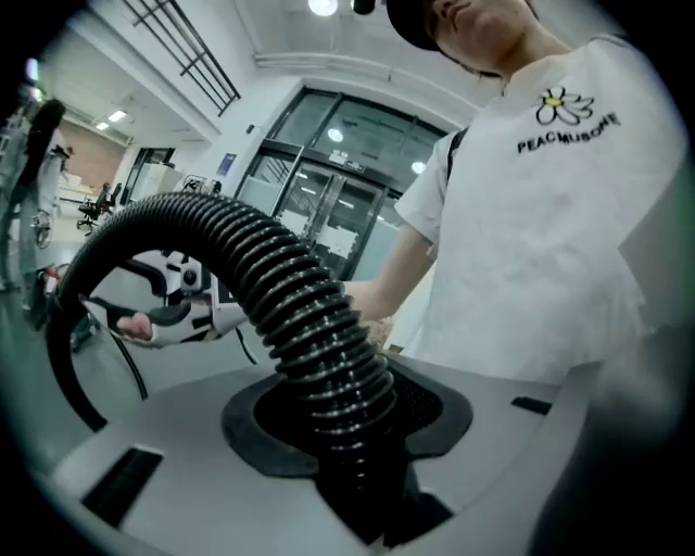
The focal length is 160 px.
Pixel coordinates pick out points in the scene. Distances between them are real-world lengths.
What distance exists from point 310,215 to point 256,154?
1.811 m

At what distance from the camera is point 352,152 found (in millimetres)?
2748

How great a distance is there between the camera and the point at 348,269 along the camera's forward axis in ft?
9.372

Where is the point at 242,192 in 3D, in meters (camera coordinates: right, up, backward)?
(-2.045, 1.645, -2.759)

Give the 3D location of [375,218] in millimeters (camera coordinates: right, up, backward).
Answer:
(500, 985, -2745)

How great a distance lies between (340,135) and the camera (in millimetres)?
2725

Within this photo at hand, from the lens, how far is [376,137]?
2721 mm

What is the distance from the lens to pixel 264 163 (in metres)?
2.777

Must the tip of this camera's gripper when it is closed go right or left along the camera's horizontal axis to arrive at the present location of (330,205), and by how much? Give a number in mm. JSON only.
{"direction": "left", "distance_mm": 277}

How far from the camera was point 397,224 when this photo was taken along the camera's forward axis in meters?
2.824

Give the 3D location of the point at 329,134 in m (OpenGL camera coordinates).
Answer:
(-0.334, 2.861, -2.723)

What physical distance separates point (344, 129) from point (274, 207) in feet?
7.097

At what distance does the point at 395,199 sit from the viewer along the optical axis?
276.6cm

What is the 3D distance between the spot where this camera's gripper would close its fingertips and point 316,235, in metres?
2.827

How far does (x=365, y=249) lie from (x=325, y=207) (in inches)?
39.62

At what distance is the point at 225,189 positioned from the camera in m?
2.403

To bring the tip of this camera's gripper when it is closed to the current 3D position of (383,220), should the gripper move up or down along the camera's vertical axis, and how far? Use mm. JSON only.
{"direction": "up", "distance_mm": 1027}

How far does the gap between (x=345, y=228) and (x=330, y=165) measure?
1.183 metres

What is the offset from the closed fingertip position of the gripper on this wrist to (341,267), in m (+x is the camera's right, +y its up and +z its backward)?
(-0.089, 0.194, -2.742)

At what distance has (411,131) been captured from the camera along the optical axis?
269.0 cm

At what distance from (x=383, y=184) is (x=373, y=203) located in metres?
0.399

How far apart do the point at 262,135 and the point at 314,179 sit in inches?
59.89
